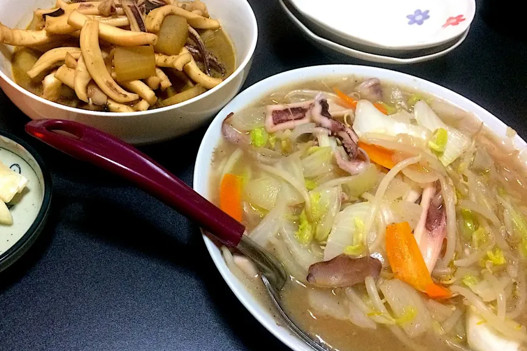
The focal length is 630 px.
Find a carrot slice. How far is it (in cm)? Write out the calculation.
Location: (410, 261)
Endpoints: (387, 225), (434, 298)
Size in pixels = sqrt((434 - 387)^2 + (298 - 225)^2) = 87 px
True size: about 5.0 cm
Distance from the camera = focal length * true size / size in pixels = 630 * 5.0 / 87 = 36.2 cm
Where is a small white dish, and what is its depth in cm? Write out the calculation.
Location: (359, 52)
Endpoints: (284, 10), (448, 52)
Size in pixels = sqrt((448 - 284)^2 + (52 - 10)^2) = 169 px
True size: about 13.0 cm
Distance from the camera = focal length * true size / size in pixels = 630 * 13.0 / 169 = 48.5 cm
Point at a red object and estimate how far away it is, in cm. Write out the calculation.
Location: (137, 172)
Endpoints: (33, 121), (243, 233)
Size in pixels = sqrt((243 - 33)^2 + (233 - 121)^2) = 238 px
True size: about 12.4 cm
Distance from the camera = focal length * true size / size in pixels = 630 * 12.4 / 238 = 32.8 cm
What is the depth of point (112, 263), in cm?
39.5
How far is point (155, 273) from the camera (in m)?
0.394
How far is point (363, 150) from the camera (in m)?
0.404
